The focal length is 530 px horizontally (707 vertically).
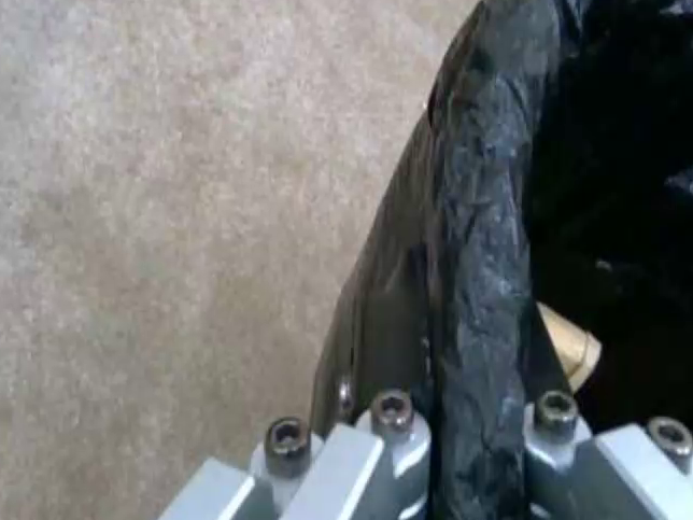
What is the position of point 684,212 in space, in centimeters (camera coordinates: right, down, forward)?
(13.3, -1.4, 19.5)

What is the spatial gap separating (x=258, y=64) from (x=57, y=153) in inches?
8.78

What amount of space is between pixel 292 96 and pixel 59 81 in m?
0.224

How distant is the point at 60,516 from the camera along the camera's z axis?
34.6cm

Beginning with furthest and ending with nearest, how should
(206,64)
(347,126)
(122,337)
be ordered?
1. (347,126)
2. (206,64)
3. (122,337)

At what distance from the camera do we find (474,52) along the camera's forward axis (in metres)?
0.117

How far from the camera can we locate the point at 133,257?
1.432 feet

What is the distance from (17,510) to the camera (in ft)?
1.105

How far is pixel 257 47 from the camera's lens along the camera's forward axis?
59.9 cm

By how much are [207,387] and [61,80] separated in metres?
0.232

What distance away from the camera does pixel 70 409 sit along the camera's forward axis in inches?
14.67

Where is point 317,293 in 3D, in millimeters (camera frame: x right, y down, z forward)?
(-25, 24, 511)

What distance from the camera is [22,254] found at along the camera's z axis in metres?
0.397

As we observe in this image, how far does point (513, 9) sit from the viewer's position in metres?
0.121

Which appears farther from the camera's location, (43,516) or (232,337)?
(232,337)

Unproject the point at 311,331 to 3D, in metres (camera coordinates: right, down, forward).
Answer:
(-0.030, 0.049, 0.492)

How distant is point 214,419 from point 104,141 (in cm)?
20.0

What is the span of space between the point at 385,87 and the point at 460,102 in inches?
23.39

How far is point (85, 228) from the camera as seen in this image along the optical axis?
1.402 feet

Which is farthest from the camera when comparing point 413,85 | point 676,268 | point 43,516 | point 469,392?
point 413,85

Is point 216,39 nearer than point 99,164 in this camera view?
No

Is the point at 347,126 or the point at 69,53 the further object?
the point at 347,126

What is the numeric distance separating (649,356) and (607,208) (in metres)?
0.062
